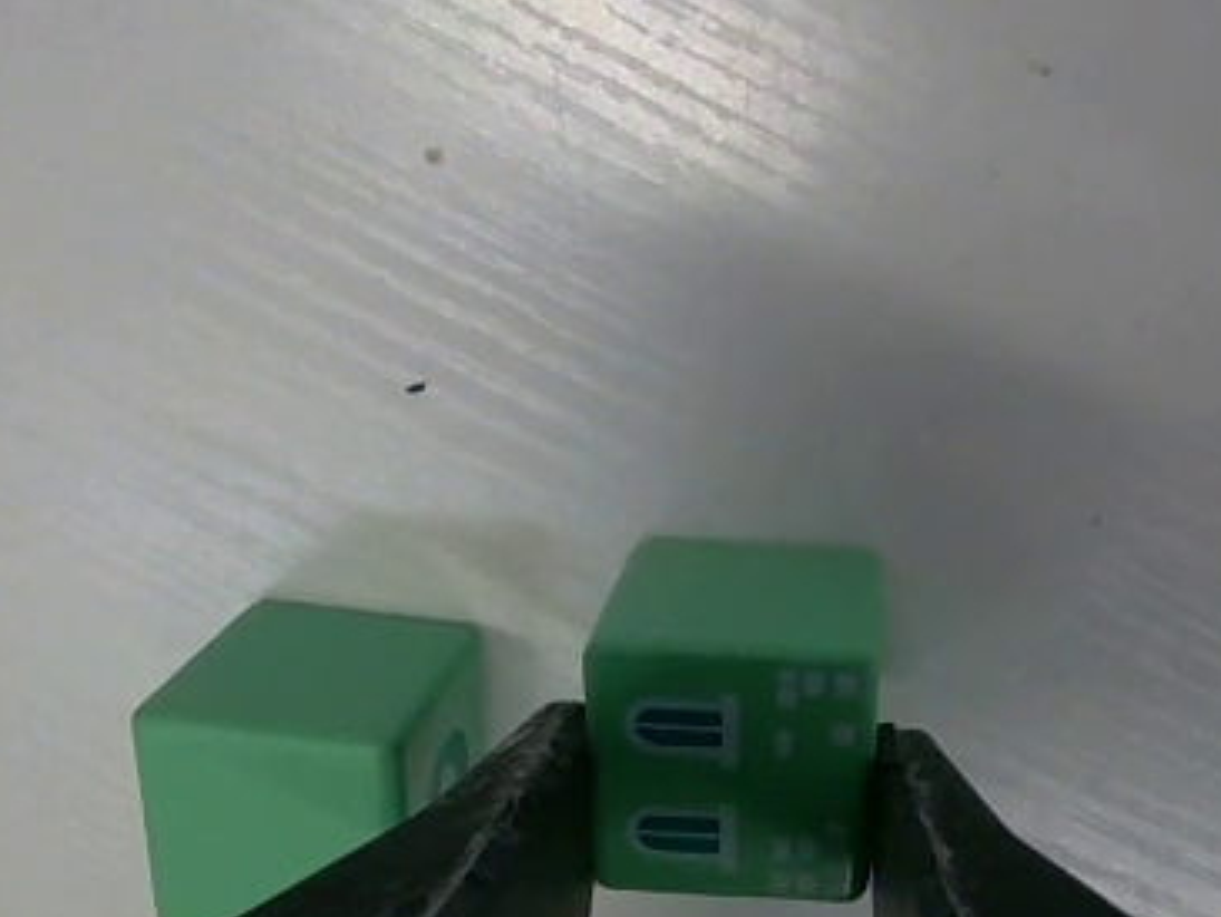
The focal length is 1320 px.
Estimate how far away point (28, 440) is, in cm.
15.9
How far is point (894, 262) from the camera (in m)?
0.142
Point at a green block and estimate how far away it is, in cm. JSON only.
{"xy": [312, 727], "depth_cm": 14.1}
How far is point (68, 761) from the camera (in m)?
0.177
